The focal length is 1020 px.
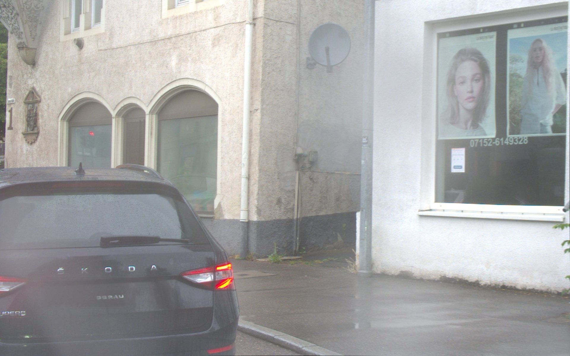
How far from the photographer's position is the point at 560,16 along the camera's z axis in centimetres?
1157

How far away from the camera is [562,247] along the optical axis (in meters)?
11.2

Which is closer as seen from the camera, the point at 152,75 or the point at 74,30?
the point at 152,75

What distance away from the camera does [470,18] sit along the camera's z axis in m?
12.4

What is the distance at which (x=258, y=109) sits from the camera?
15600 millimetres

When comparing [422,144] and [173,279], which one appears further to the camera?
[422,144]

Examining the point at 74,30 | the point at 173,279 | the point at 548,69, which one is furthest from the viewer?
the point at 74,30

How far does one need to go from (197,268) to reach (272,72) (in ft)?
34.2

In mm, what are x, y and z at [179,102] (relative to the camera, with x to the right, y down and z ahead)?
(-1832, -1264, 17921)

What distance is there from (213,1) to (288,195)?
368cm

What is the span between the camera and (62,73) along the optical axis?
21.3 m

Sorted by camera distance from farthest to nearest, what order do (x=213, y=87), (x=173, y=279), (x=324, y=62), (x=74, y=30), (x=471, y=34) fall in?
(x=74, y=30)
(x=213, y=87)
(x=324, y=62)
(x=471, y=34)
(x=173, y=279)

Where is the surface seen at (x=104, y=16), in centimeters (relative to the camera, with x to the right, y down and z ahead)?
(-357, -315, 2035)

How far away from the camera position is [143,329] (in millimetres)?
5314

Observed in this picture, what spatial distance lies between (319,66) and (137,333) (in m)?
11.5

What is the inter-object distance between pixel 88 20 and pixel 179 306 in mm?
16187

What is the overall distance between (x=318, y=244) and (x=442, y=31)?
187 inches

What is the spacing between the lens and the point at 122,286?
512 cm

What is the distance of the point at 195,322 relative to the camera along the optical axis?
17.3 ft

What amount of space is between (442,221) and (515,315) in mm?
1528

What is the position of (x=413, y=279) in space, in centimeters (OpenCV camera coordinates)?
(166, 132, 1293)

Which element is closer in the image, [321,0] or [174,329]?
[174,329]

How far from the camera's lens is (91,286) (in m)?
5.12
